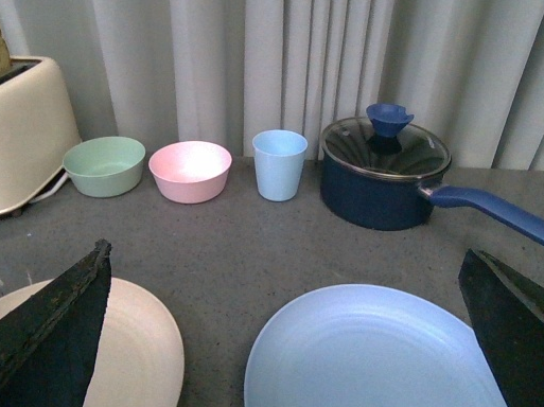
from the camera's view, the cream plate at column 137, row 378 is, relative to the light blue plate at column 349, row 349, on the left.
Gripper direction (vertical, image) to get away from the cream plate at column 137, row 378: up.
